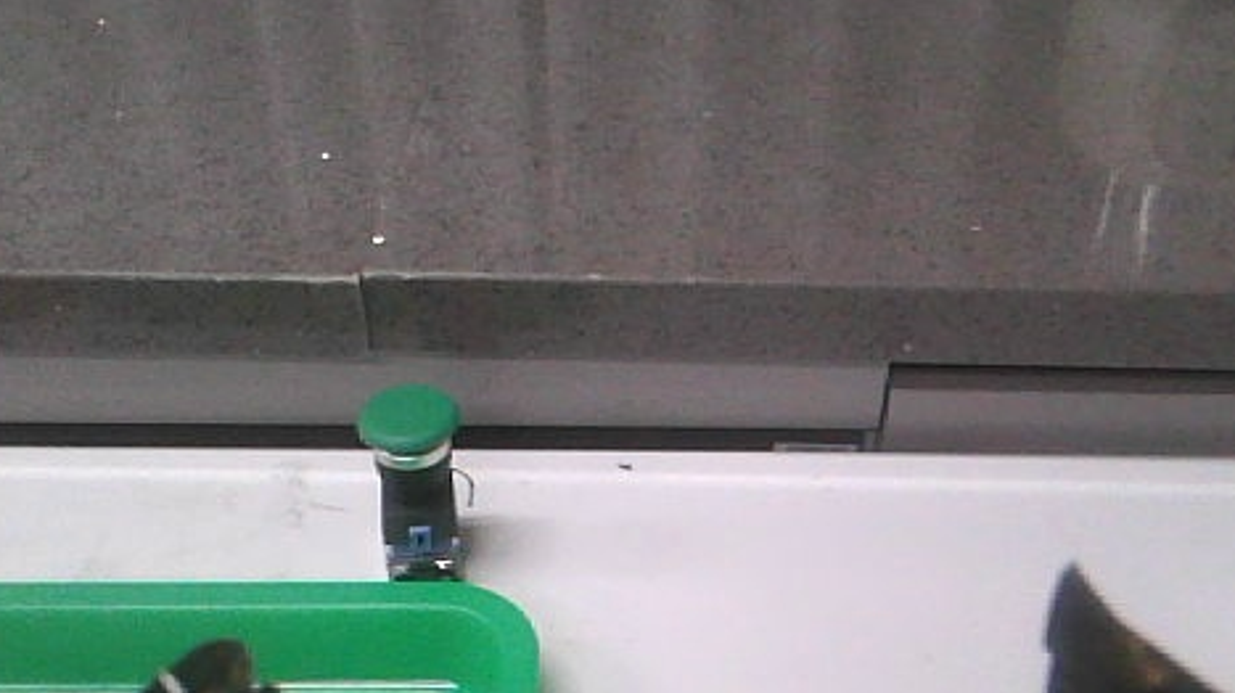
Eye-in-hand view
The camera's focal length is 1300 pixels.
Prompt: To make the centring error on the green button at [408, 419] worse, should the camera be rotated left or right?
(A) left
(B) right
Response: B

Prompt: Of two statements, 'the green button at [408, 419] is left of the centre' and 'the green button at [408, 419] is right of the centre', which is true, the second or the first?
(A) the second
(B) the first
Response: B

